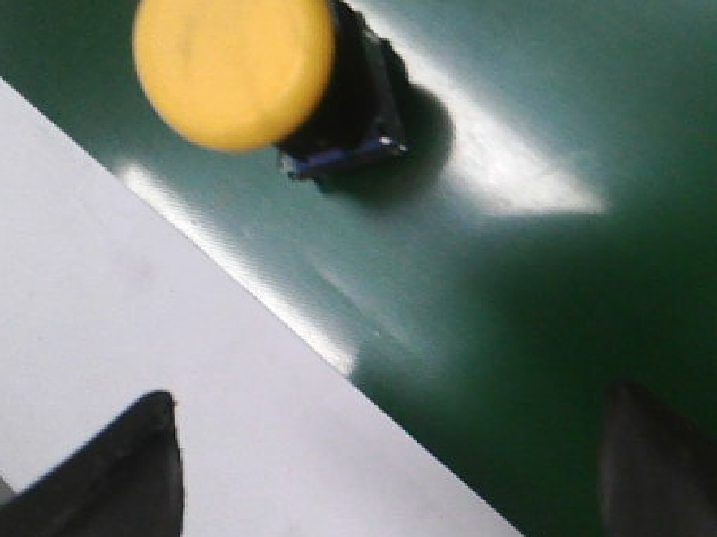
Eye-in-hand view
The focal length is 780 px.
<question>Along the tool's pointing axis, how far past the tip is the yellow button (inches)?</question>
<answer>1.6 inches</answer>
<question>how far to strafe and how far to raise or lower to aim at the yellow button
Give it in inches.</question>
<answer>1.2 inches left; 2.2 inches up</answer>
